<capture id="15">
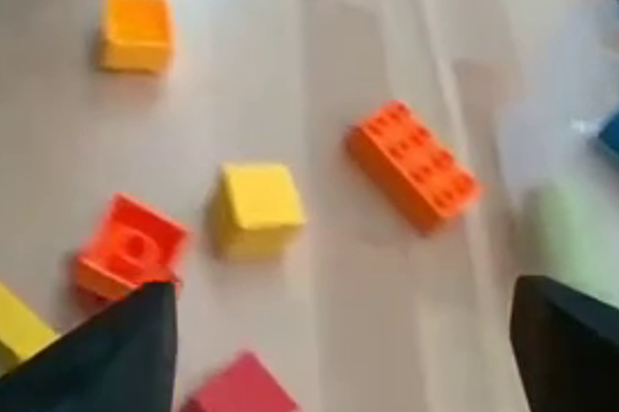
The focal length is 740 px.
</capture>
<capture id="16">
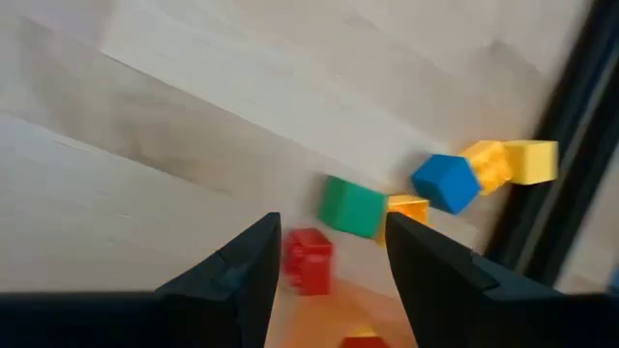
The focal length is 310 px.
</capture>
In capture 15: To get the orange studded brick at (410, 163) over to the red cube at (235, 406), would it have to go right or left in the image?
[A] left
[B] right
A
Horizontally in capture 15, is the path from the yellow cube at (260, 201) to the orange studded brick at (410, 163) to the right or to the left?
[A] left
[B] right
B
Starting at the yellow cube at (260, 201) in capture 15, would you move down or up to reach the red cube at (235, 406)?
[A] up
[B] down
B
